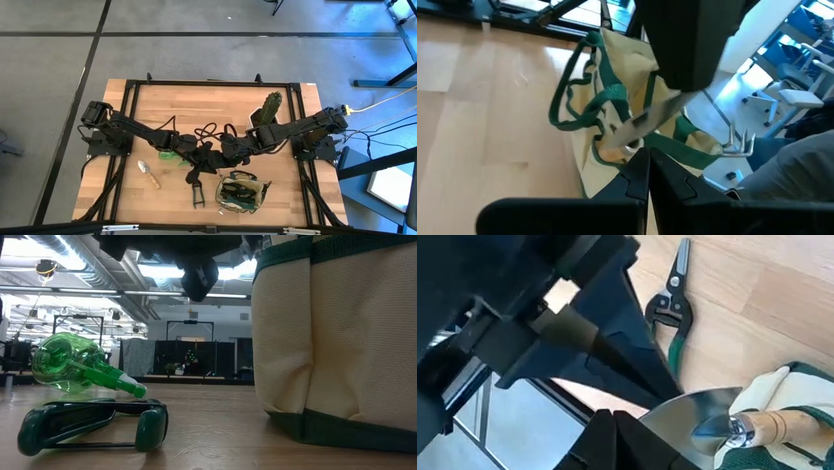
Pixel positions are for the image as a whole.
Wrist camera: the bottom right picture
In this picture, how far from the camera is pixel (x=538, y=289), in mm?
120 millimetres
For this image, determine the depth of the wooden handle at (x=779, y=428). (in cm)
17.1 centimetres
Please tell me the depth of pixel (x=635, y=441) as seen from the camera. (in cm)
8.2 centimetres
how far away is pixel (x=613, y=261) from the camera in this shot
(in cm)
10.8 centimetres
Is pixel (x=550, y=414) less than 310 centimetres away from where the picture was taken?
yes
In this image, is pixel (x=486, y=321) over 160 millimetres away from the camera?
no
